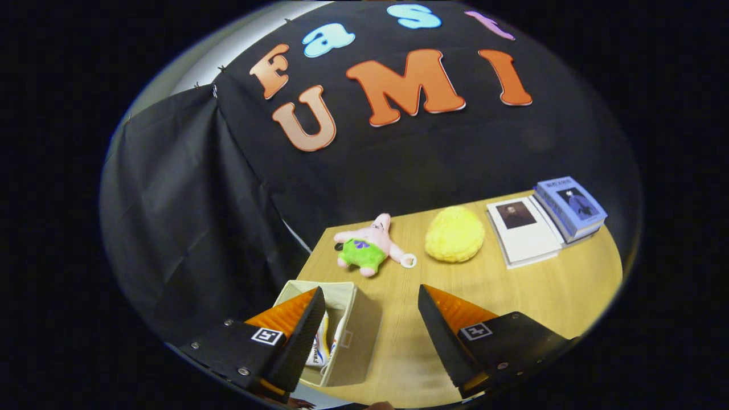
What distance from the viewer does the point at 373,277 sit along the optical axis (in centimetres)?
52.9

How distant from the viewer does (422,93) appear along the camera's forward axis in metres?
0.480

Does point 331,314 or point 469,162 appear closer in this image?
point 331,314

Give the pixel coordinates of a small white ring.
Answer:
[408, 261]

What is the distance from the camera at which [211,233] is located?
633mm

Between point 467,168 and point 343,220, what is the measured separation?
68.0cm

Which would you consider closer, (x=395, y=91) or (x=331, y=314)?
(x=331, y=314)

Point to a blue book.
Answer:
(569, 206)

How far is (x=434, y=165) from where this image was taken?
0.664 m

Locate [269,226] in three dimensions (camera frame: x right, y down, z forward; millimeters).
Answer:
(-552, 86, 915)

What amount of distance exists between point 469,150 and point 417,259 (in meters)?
0.470

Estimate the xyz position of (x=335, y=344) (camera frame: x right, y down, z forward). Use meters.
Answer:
(-0.053, 0.232, 0.213)

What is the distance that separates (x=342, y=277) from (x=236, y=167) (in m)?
0.845

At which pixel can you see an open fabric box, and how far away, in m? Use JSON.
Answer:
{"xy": [347, 336], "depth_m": 0.247}

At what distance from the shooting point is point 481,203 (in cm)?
62.3

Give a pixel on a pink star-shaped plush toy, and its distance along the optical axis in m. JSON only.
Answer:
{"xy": [369, 244], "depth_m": 0.515}

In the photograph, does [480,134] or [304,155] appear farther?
[304,155]

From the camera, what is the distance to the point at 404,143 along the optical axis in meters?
0.639

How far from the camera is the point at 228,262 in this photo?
0.678 meters

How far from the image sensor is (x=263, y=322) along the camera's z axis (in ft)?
0.261

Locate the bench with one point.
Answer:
[541, 285]

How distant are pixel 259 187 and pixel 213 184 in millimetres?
278

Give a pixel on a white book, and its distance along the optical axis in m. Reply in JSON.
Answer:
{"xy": [524, 230], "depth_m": 0.387}
